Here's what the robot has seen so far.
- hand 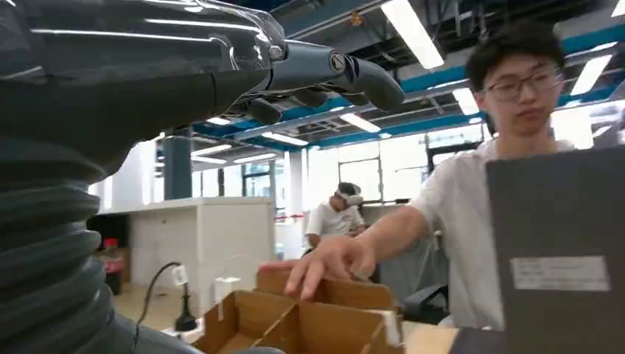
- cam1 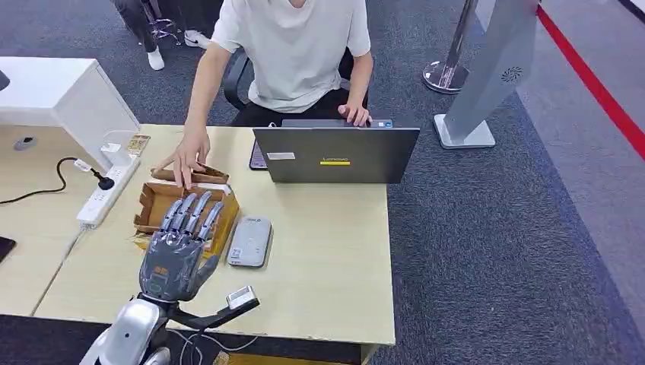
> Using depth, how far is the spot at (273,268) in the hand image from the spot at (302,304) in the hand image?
About 0.110 meters
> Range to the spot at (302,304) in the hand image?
About 0.306 meters
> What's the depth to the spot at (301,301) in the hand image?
About 0.309 meters
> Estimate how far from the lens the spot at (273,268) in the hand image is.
About 0.407 meters
